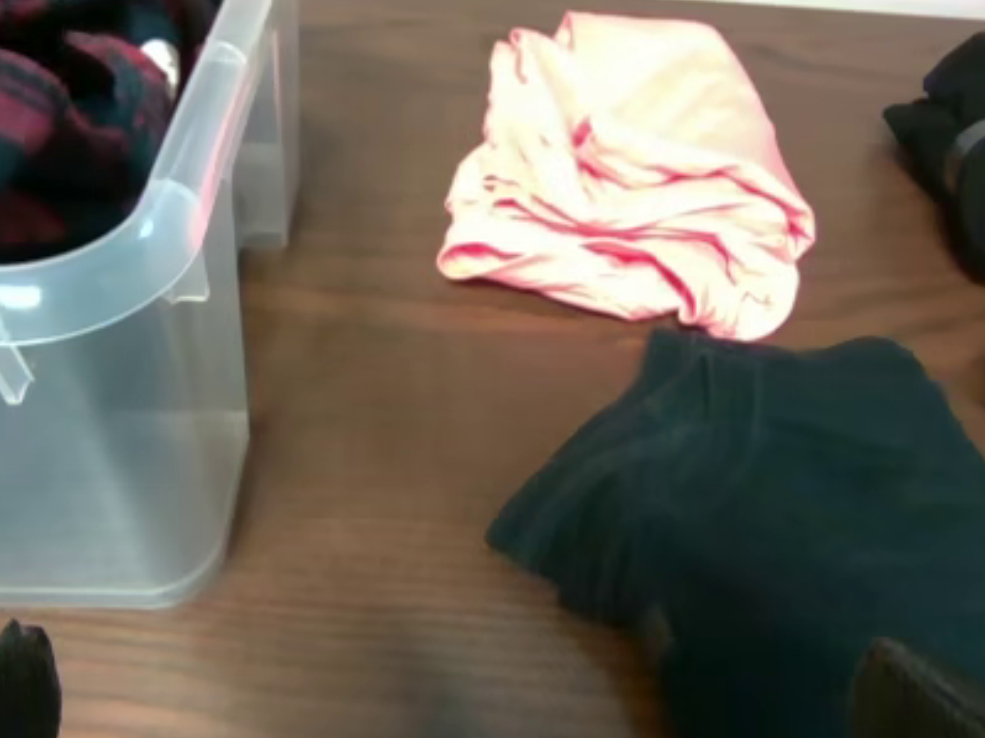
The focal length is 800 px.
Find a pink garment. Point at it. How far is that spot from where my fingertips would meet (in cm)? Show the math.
Where the fingertips would meet: pixel (450, 700), depth ~ 9.5 cm
Pink garment: pixel (625, 203), depth ~ 32.3 cm
Forward = object depth - fingertip depth = 32.3 - 9.5 = 22.8 cm
Right of the fingertips ~ 7.0 cm
Down from the fingertips ~ -11.7 cm
Total distance = sqrt(forward**2 + right**2 + down**2) = sqrt(22.8**2 + 7.0**2 + (-11.7)**2) = 26.6 cm
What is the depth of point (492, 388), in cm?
29.7
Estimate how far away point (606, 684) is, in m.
0.225
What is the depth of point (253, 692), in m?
0.219
